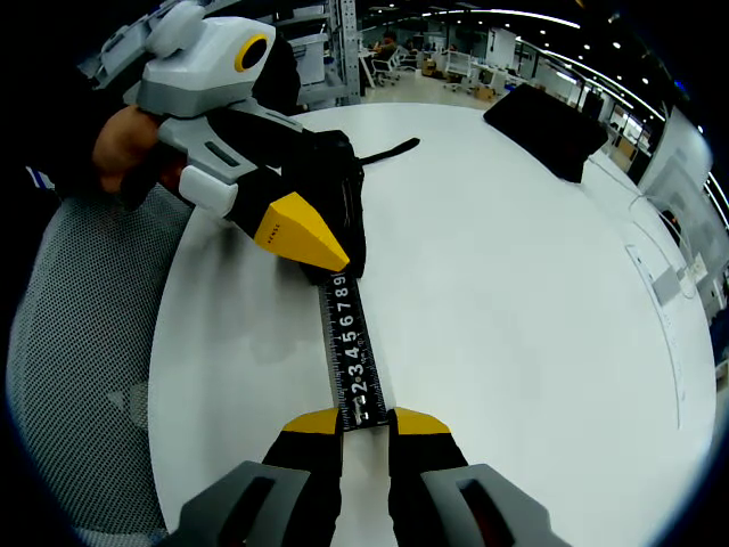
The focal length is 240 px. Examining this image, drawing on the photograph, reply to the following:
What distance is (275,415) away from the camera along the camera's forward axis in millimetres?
125

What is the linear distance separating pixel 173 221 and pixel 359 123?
0.313 m

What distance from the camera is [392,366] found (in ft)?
0.458

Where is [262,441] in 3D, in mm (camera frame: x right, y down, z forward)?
(-64, 93, 116)

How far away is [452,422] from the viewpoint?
4.72 inches

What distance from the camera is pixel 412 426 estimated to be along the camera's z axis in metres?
0.083

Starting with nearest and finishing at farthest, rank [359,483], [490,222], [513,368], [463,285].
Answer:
[359,483]
[513,368]
[463,285]
[490,222]

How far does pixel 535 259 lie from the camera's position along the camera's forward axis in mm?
174

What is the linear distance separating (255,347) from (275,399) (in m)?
0.039

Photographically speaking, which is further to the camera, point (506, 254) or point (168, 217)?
point (168, 217)

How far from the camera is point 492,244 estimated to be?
183mm

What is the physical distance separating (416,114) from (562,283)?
0.366 meters

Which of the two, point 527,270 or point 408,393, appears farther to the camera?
point 527,270

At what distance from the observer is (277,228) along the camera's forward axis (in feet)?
0.358

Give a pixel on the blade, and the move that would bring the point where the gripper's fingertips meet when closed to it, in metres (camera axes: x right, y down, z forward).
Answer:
(351, 342), offset (-0.012, -0.034, -0.004)

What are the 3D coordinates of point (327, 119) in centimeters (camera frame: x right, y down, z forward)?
(-7.2, -30.9, 35.4)

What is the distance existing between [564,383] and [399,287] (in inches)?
5.75

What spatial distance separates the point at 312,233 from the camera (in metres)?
0.113
